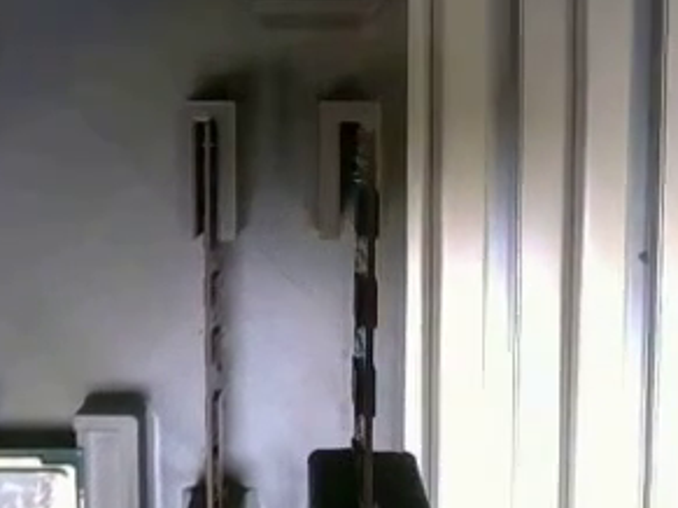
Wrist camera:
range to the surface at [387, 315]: 25.9cm
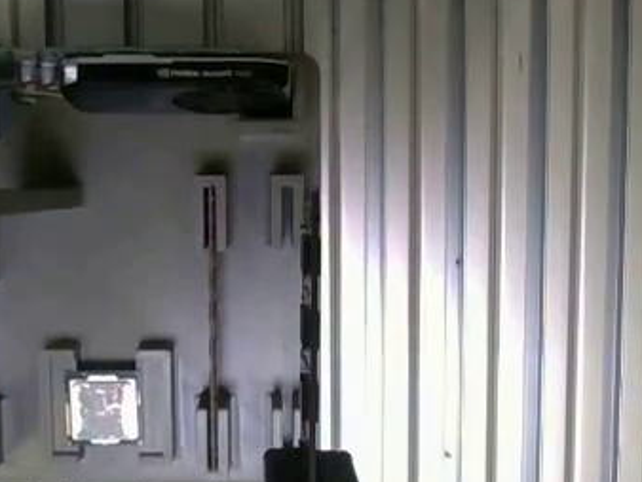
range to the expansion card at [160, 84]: 28.7cm
